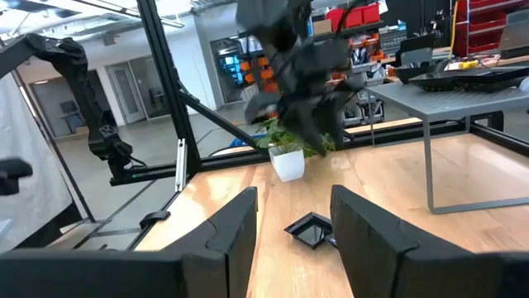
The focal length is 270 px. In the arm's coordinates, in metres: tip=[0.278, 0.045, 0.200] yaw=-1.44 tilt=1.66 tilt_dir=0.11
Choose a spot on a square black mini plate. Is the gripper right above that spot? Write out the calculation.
Square black mini plate: pixel (311, 228)
Going straight down, the gripper lands: below the image
Error right in the image: about 0.018 m
Error up in the image: about 0.266 m
Image right, in the arm's axes = (cos(yaw), sin(yaw)) = (cos(-1.44), sin(-1.44)) = (0.130, -0.991)
Image up, in the arm's axes = (-sin(yaw), cos(yaw)) = (0.991, 0.130)
Move = error right * image right + error up * image up = 0.018 * (0.130, -0.991) + 0.266 * (0.991, 0.130) = (0.266, 0.017) m
Goal = tip + move = (0.278, 0.045) + (0.266, 0.017) = (0.544, 0.062) m
Distance to move = sqrt(0.266^2 + 0.017^2) = 0.267 m
Lined up (within 0.02 m)? 0.267 >= 0.02, so no
